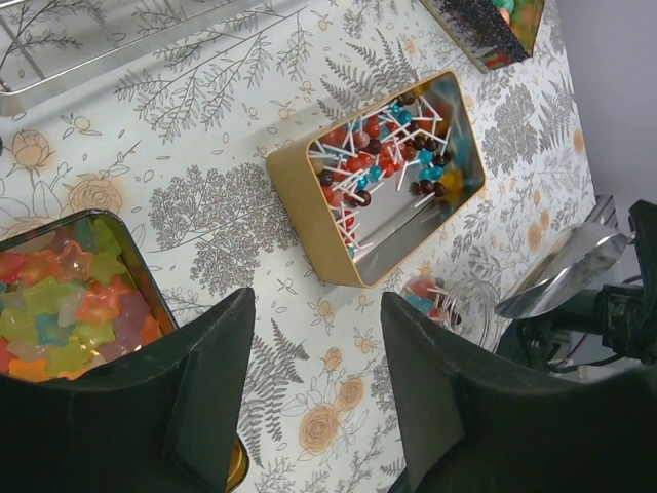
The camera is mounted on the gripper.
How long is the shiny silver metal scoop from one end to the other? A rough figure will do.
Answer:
~10 centimeters
